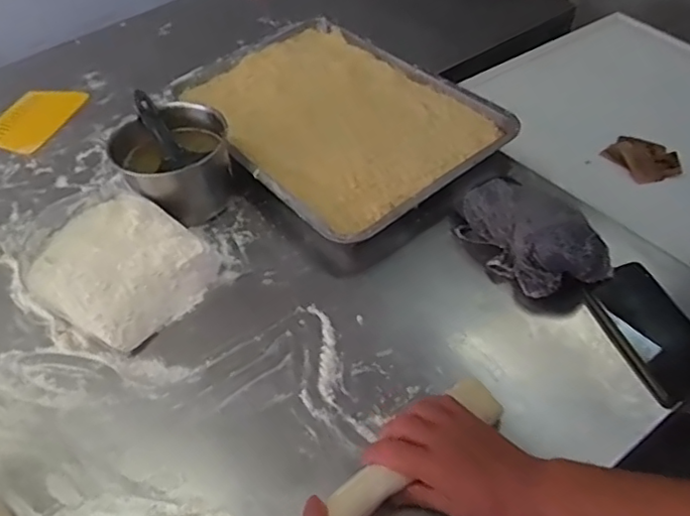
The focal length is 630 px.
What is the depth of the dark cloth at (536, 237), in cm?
74.6
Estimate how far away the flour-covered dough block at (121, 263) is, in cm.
76.2
